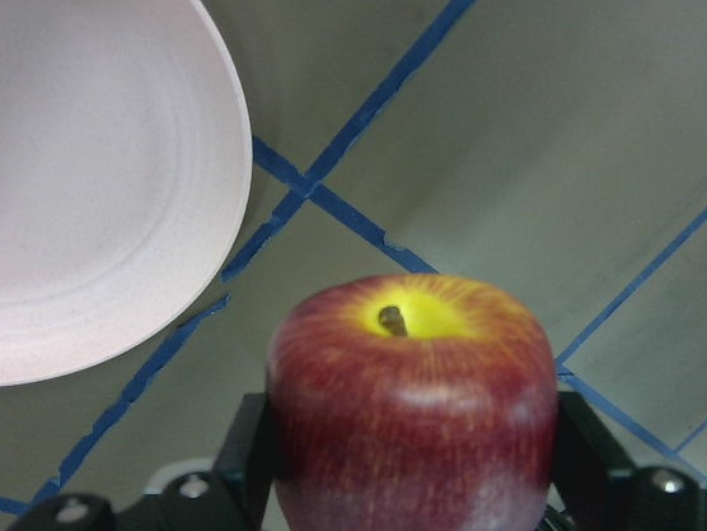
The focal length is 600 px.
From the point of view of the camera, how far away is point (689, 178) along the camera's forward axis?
1.209ft

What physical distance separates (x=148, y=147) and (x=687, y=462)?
1.885ft

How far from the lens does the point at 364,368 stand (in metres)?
0.120

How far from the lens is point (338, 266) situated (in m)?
0.313

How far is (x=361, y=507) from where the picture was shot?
116mm

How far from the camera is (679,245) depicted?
15.66 inches

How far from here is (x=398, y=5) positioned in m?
0.255

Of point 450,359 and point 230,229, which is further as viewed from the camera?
point 230,229

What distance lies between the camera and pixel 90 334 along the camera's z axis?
0.865 feet

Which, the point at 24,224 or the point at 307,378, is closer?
the point at 307,378

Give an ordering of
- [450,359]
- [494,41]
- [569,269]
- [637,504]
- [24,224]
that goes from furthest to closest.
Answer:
[569,269], [494,41], [24,224], [450,359], [637,504]

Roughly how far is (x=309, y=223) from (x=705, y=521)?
22.3 cm

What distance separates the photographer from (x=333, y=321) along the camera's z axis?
0.136 m

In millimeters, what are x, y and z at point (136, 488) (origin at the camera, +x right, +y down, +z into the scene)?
(-125, 129, 344)

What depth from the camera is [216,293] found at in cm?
29.7

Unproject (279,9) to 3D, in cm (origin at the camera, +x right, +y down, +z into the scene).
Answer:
(-3.0, -10.2, 24.1)

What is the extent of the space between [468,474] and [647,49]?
11.08 inches

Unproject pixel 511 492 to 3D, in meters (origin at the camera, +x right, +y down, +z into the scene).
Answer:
(0.032, 0.046, 0.118)

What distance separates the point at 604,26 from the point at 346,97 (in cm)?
13.7

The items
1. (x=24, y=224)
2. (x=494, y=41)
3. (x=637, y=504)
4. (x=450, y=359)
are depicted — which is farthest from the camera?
(x=494, y=41)

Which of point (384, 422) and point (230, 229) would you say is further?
point (230, 229)

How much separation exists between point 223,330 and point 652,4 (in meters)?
0.273

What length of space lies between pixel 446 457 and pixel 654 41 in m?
0.285
